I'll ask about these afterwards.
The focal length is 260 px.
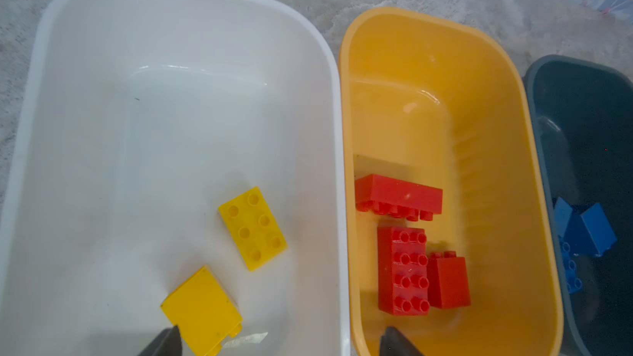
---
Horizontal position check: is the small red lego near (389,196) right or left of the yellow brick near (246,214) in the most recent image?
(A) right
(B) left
(A)
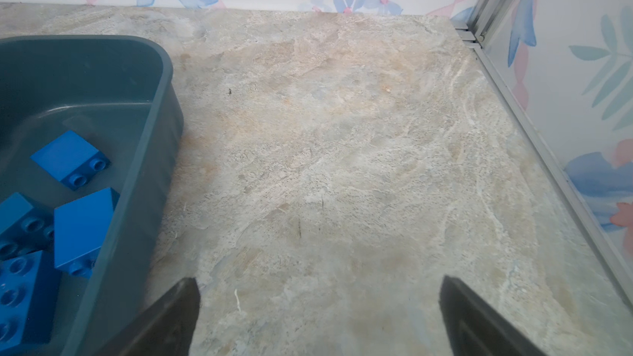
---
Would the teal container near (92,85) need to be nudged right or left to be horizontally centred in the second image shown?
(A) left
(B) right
(B)
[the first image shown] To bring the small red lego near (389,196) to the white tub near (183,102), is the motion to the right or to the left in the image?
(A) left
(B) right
(A)
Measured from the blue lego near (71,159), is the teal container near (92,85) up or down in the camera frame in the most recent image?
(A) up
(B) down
(A)
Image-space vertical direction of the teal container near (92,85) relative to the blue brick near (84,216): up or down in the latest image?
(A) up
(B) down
(A)
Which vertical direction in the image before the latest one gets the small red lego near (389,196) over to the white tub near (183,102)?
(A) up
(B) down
(A)
